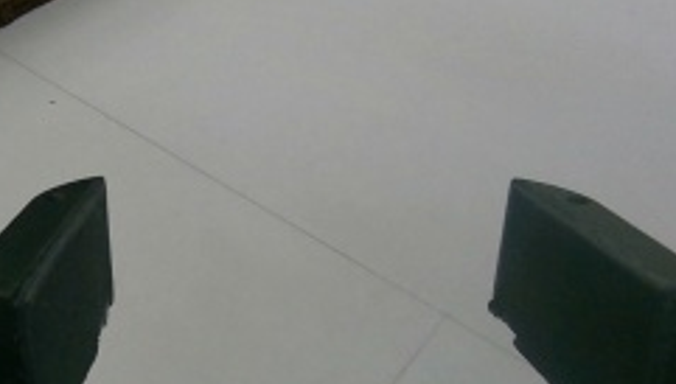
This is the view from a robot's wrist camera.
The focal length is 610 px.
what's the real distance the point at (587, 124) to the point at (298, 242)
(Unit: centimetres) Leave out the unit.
12.8

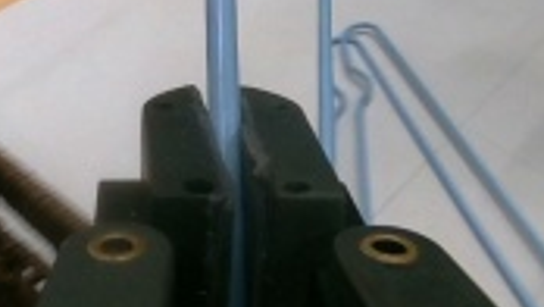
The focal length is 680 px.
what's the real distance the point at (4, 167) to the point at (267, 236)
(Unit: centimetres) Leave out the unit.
18.1

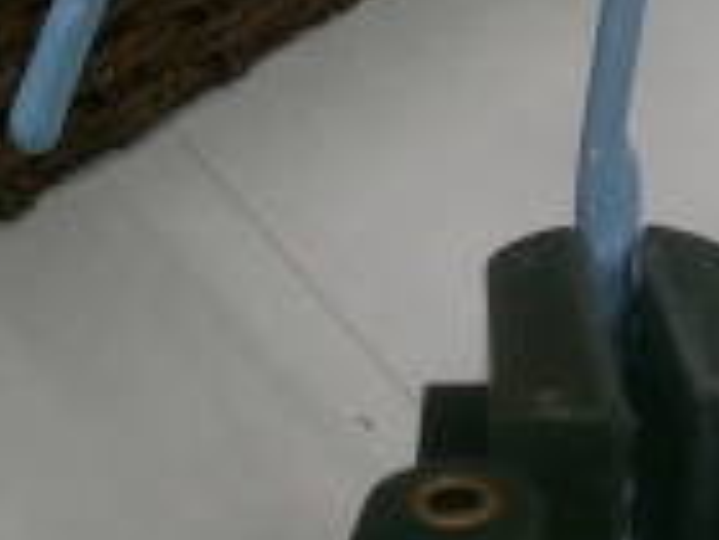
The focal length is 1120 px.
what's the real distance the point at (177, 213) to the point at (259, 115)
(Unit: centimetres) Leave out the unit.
2.9

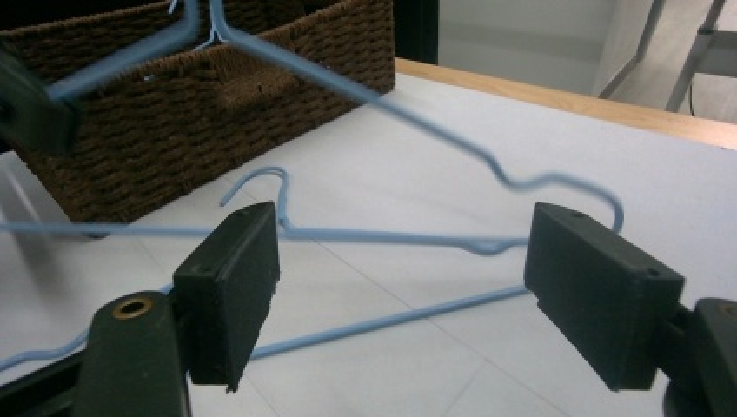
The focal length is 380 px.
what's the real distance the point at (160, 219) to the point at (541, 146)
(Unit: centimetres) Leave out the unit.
34.4

